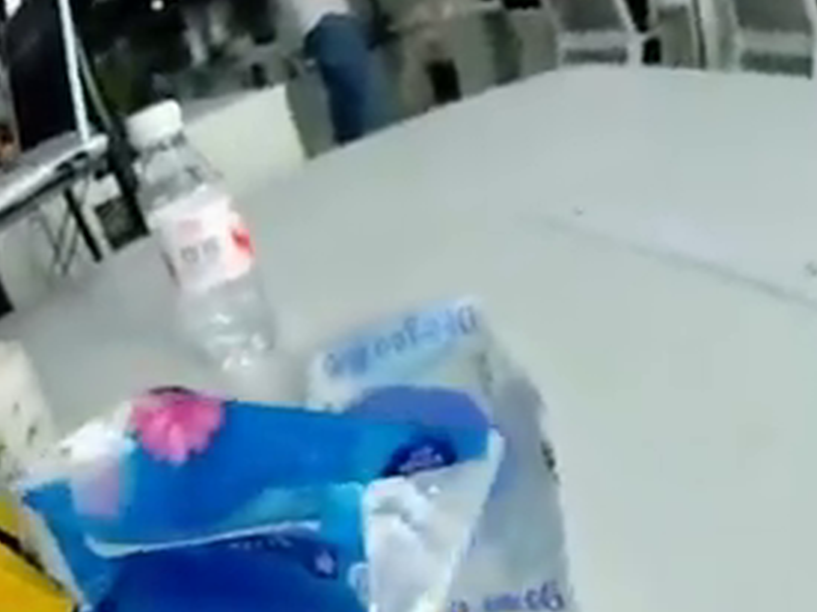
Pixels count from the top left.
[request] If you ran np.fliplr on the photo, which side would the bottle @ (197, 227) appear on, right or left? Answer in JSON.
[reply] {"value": "right"}
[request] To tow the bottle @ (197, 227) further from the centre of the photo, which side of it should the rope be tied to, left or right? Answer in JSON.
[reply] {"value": "left"}
